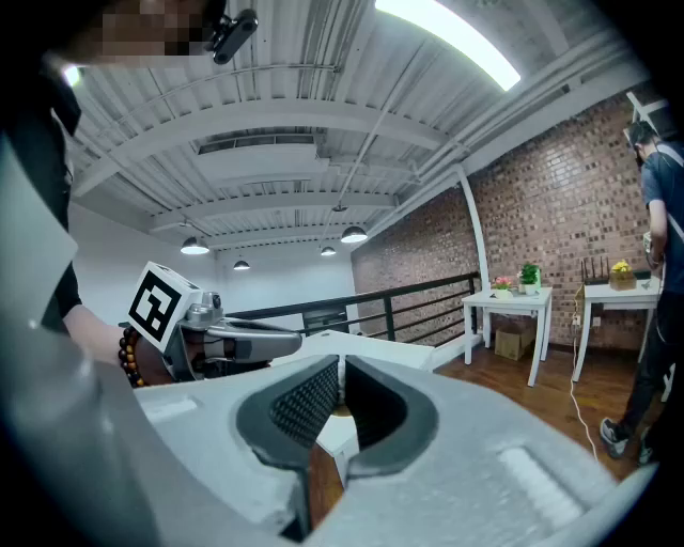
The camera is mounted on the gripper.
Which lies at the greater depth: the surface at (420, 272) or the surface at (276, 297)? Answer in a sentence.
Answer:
Between the surface at (420, 272) and the surface at (276, 297), the greater distance from the camera belongs to the surface at (276, 297).
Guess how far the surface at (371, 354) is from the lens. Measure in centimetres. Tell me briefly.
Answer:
The scene depth at the surface at (371, 354) is 74 centimeters.
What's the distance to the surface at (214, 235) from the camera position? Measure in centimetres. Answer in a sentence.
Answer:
The distance between the lens and the surface at (214, 235) is 394 centimeters.
